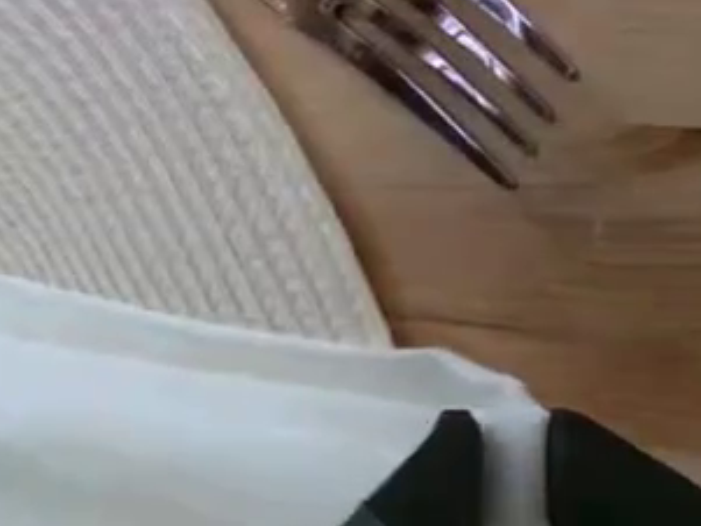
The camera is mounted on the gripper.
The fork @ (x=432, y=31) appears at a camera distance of 11.0cm.
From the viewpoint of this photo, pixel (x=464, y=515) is 7.4cm away.
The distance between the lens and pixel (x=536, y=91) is 10.2cm.
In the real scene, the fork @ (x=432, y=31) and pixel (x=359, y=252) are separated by 3.7cm, point to point.
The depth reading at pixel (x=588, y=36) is 9.7cm.
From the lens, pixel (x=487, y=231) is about 11.2cm away.
